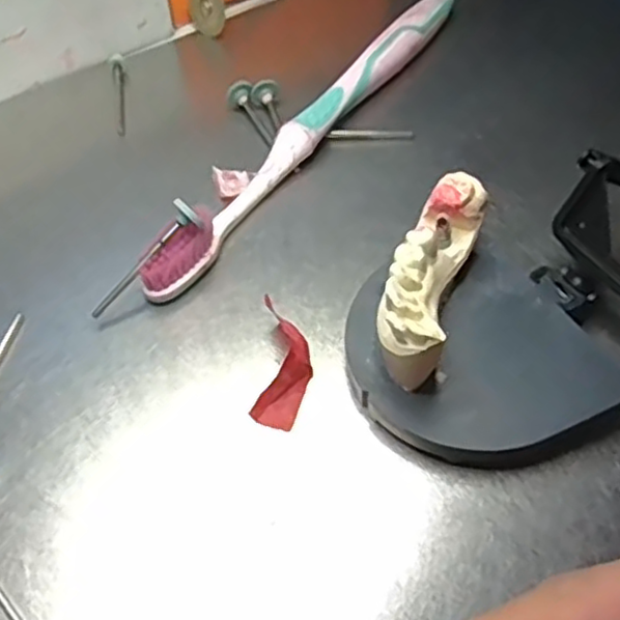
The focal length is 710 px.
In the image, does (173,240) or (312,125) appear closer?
(173,240)

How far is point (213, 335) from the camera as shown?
0.686 feet

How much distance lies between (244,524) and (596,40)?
0.255m

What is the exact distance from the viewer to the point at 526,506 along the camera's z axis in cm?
17.8

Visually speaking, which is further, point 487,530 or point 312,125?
point 312,125

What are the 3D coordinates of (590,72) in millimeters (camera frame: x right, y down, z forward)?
(113, -95, 298)

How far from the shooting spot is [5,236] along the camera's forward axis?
9.24 inches

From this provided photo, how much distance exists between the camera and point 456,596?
0.541 feet

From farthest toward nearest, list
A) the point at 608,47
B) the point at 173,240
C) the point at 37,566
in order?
1. the point at 608,47
2. the point at 173,240
3. the point at 37,566

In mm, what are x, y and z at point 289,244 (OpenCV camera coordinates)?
(-7, -21, 231)

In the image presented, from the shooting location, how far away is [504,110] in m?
0.279

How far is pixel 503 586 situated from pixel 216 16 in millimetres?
244

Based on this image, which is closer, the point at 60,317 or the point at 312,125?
the point at 60,317

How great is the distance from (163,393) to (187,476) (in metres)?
0.027

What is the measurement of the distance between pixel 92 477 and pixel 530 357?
4.75 inches

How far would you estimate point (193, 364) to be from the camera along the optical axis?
20.3 centimetres

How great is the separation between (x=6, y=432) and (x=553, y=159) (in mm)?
204

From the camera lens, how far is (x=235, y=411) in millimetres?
193

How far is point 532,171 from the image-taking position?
254 mm

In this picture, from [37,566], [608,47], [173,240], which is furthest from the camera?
[608,47]

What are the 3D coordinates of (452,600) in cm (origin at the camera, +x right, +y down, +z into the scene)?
(3.4, 6.9, 16.4)

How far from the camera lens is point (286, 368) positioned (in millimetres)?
192
